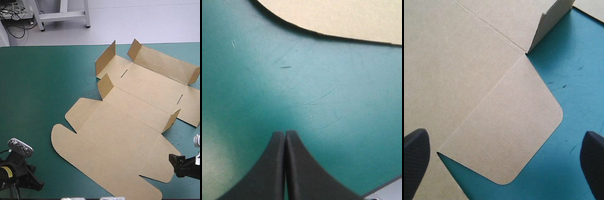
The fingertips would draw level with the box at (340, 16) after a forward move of 10.2 cm.
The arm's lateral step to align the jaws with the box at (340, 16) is 5.1 cm to the right.
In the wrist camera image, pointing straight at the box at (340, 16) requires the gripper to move up.
